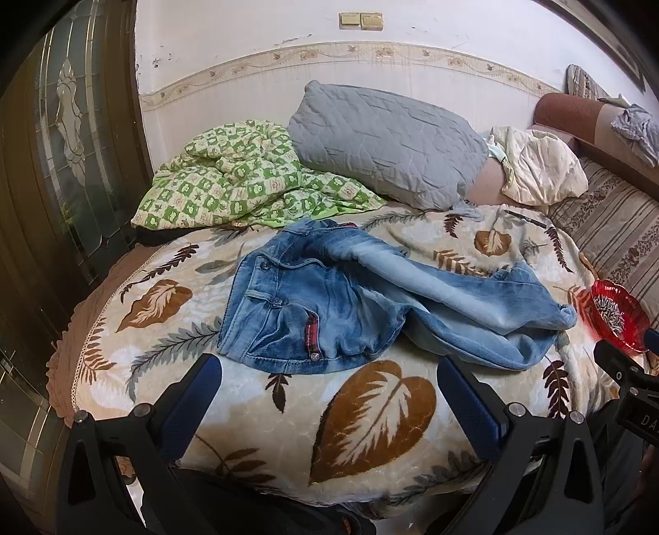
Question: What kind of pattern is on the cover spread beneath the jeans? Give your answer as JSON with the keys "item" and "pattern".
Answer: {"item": "bed cover", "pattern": "leaves"}

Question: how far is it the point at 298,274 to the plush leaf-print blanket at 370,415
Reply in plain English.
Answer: They're about 234 millimeters apart.

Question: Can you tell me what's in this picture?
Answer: A pair of blue jeans lies on a bed with a leaf-print cover, with a grey pillow and a green and white patterned cloth behind it, and black gripper arms in the foreground.

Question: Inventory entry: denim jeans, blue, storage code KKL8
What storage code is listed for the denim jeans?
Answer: KKL8

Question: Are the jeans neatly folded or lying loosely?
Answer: The jeans are lying loosely and look rumpled.

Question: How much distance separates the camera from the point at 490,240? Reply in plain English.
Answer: 493 millimeters, roughly.

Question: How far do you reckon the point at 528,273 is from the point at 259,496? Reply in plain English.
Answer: Somewhere around 466 millimeters.

